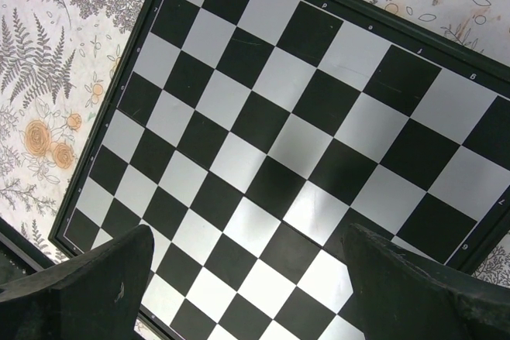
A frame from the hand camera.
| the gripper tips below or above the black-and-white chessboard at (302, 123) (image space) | below |
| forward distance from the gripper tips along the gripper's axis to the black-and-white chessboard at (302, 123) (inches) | 4.4 |
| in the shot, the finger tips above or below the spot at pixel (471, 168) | below |
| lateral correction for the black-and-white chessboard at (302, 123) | right |
